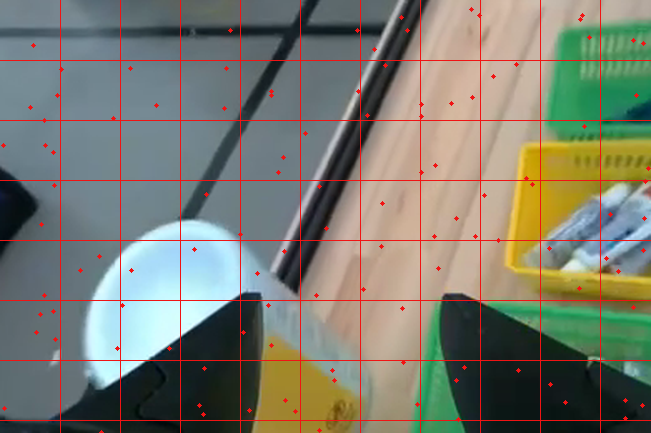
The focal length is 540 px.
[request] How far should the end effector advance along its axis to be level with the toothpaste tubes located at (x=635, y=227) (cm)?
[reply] 27.0
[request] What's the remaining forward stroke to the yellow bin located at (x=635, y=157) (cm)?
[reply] 29.7
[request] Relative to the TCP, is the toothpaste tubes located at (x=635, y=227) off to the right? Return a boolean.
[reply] true
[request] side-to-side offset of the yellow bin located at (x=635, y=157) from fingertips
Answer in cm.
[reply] 23.4 to the right
